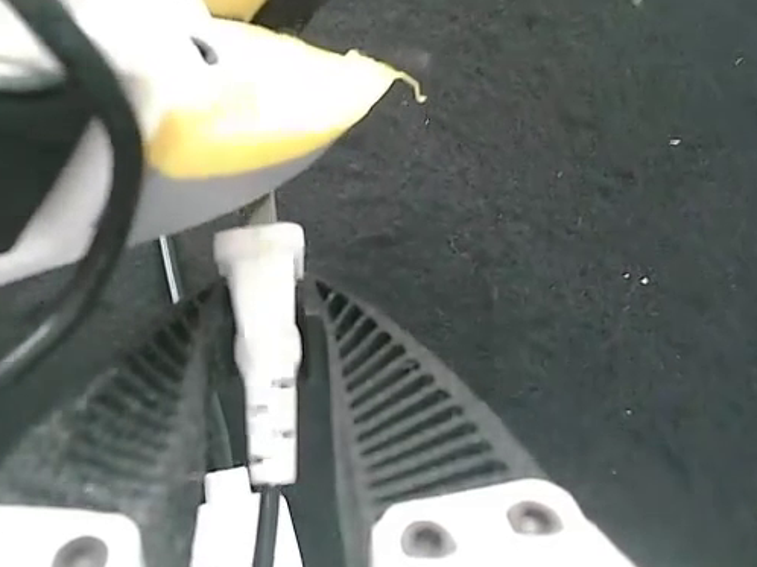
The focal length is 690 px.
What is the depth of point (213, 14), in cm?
13.1
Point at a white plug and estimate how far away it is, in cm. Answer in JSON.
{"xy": [260, 257], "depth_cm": 12.0}
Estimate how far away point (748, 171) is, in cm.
26.4
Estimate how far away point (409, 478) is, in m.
0.08
